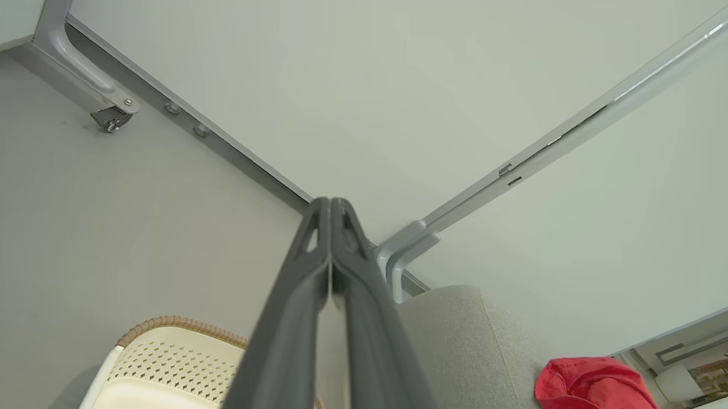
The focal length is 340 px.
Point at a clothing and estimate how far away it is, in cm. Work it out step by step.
Pixel: (600, 407)
Edge pixels: (539, 404), (656, 404)
Size in pixels = 656 - 539 = 117 px
Actual size ≈ 15.8 cm
Distance = focal length * actual size / size in pixels = 340 * 15.8 / 117 = 45.9 cm
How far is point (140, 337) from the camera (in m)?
0.38
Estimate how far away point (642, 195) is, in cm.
85.4
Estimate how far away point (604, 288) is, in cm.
106.3
